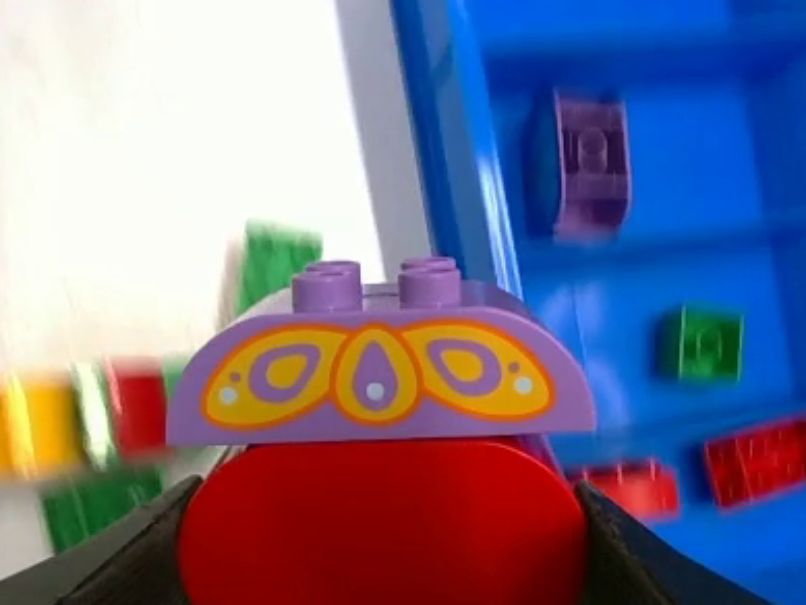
The physical width of the small green studded plastic brick at 701,340 comes out to 3.7 centimeters.
Depth comparison of the blue tray at 742,30 and the green lego at 83,506: the farther is the blue tray.
The small green studded plastic brick at 701,340 is at a depth of 37.7 centimeters.
